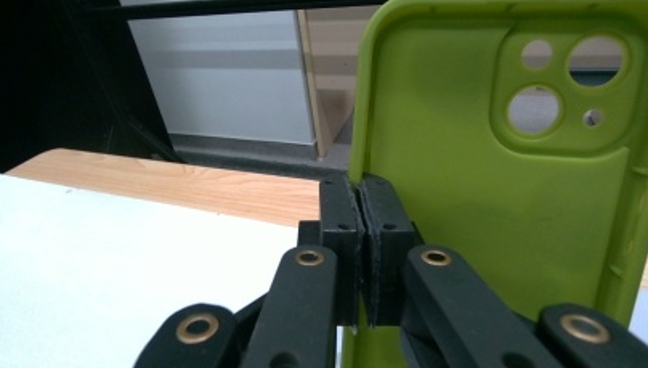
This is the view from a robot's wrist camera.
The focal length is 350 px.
From the camera's point of view, is the point at (167, 74) or the case @ (498, 198) farther away?
1: the point at (167, 74)
2: the case @ (498, 198)
1: the point at (167, 74)
Depth to the point at (29, 98), please.
1: 639 mm
2: 1162 mm
2: 1162 mm
How much farther than the point at (554, 74) is the point at (485, 254) from the camera?
22 mm
